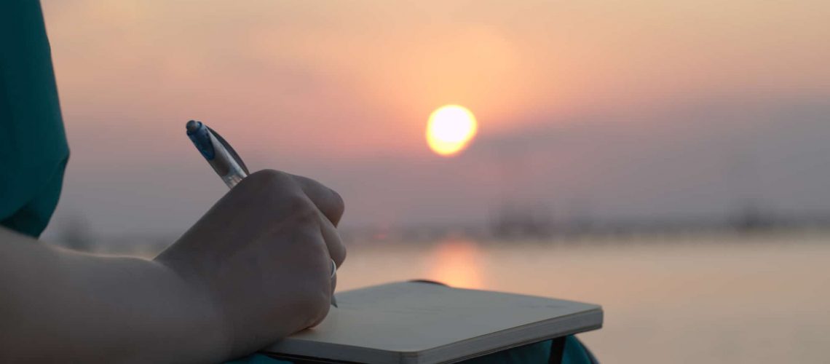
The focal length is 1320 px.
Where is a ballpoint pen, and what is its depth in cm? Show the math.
Pixel: (224, 160)
Endpoints: (189, 121), (336, 306)
Span in the image = √((336 − 189)² + (306 − 121)²) = 236 px
Actual span ≈ 12.5 cm
Distance from the camera = focal length × actual span / span in the image = 1320 × 12.5 / 236 = 69.9 cm
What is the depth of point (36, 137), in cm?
55.4
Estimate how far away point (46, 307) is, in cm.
51.6
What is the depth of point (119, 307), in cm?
54.4
